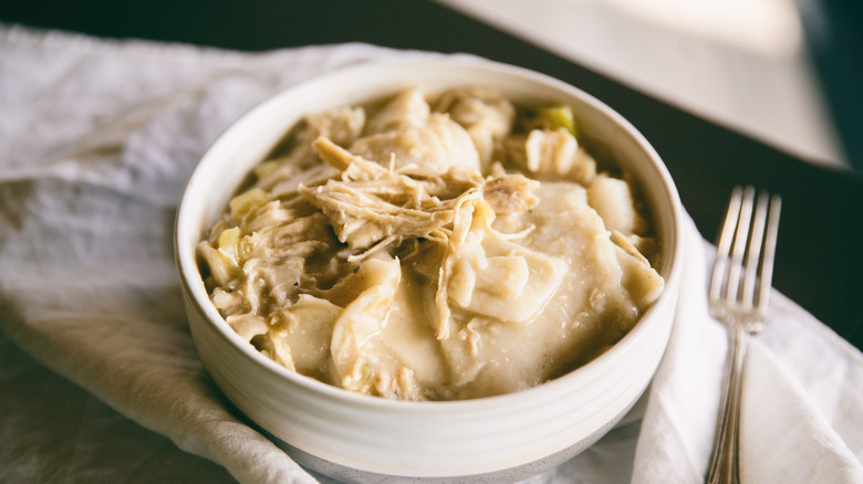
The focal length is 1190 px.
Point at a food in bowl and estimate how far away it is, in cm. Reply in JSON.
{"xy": [433, 249], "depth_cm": 36.9}
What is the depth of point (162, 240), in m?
0.48
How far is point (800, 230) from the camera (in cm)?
47.4
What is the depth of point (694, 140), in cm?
51.3
